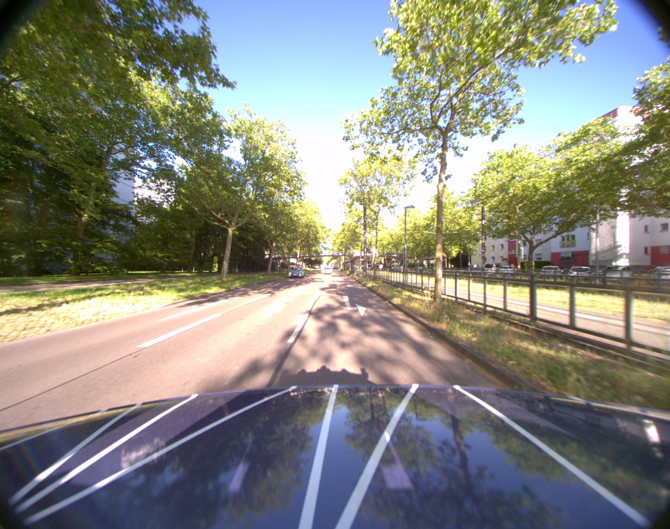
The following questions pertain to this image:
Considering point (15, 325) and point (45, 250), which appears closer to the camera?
point (15, 325)

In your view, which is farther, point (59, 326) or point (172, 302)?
point (172, 302)

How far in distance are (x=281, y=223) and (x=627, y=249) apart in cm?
4542

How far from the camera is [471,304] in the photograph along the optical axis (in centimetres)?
649

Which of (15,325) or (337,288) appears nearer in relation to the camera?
(15,325)

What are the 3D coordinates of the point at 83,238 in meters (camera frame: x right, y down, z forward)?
(-19.29, -2.21, 17.97)

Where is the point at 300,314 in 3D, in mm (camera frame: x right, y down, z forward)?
(-1255, 1659, 8318)

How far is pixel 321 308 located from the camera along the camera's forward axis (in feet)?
30.4

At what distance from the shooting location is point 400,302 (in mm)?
8846

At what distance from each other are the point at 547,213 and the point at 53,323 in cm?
3940

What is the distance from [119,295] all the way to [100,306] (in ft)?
6.48

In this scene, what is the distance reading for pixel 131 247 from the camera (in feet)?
64.0

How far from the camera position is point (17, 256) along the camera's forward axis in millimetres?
14128

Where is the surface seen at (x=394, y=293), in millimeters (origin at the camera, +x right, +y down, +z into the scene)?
(2921, 1312, 11748)

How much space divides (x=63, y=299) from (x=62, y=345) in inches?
221

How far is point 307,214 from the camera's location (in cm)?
2854

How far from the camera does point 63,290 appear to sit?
38.1 ft

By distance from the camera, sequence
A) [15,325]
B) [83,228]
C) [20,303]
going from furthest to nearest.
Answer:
[83,228] > [20,303] > [15,325]

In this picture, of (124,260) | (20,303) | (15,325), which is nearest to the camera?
(15,325)

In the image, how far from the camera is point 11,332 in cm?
594

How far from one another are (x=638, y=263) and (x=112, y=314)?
51.2m

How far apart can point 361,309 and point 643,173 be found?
54.3 ft

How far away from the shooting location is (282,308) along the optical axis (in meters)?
9.50
